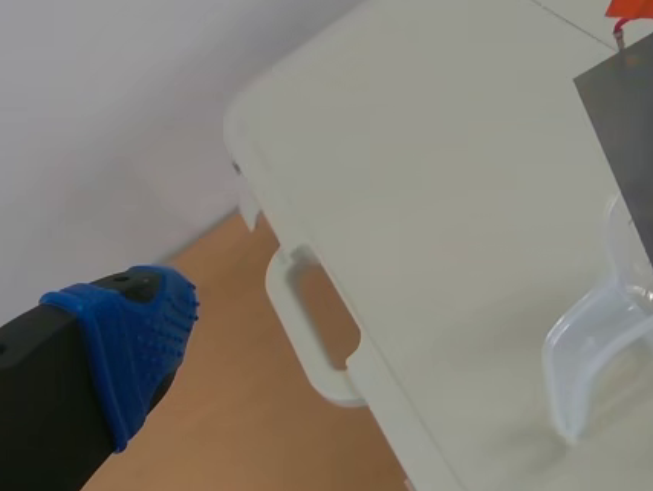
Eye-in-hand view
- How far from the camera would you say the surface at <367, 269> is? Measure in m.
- 0.395 metres
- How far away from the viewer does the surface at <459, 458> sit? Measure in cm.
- 29.9 centimetres
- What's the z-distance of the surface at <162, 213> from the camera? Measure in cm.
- 80.1 centimetres
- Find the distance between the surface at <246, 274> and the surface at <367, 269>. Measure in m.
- 0.380 metres
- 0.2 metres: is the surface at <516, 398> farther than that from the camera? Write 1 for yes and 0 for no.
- 1
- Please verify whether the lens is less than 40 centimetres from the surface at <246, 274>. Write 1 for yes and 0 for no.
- 0
